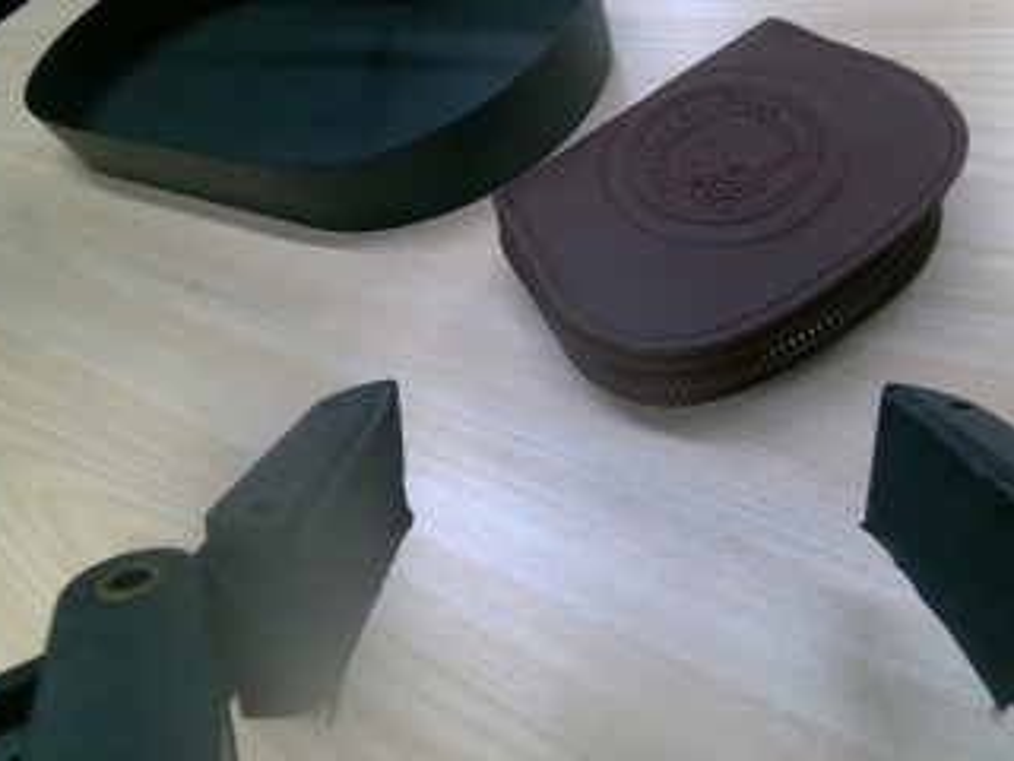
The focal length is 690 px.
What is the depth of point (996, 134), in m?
0.19
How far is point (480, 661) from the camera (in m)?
0.15
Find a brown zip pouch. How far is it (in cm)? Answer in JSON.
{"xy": [727, 223], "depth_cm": 16.0}
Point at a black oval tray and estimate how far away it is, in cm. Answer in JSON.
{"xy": [340, 115], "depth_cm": 28.2}
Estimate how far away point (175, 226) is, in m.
0.27
